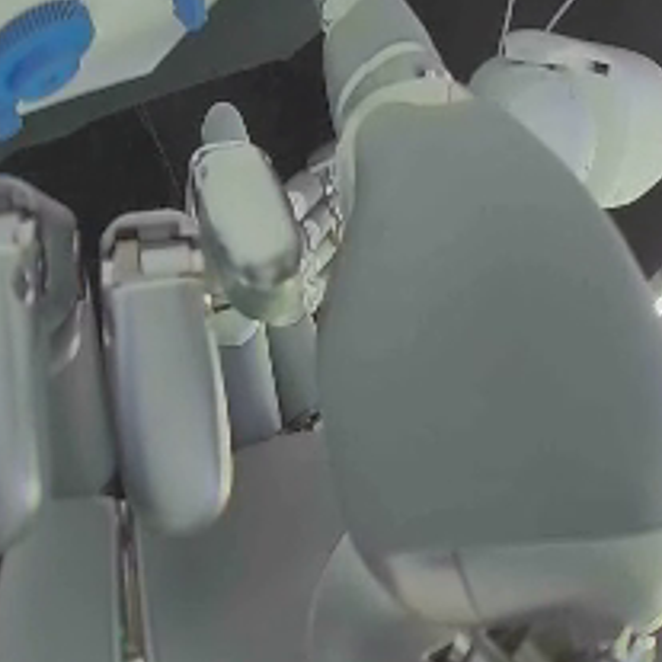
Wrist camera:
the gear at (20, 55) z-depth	15.4 centimetres
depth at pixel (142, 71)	33.1 centimetres
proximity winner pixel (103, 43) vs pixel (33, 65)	pixel (33, 65)
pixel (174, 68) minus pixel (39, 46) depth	22.2 centimetres
